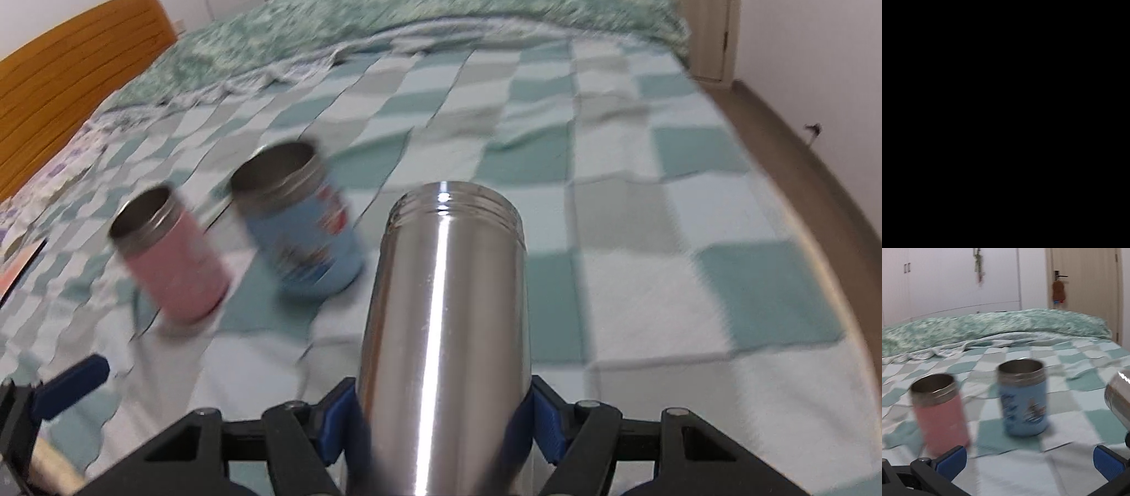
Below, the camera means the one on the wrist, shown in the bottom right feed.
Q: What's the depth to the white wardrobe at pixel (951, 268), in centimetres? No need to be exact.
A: 173
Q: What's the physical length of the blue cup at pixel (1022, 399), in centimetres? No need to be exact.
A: 13
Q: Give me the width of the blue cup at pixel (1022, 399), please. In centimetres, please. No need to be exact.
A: 7
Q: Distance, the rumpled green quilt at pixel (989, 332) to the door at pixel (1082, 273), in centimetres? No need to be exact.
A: 163
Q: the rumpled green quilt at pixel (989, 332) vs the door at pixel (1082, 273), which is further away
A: door
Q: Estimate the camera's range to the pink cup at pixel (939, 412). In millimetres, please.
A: 253
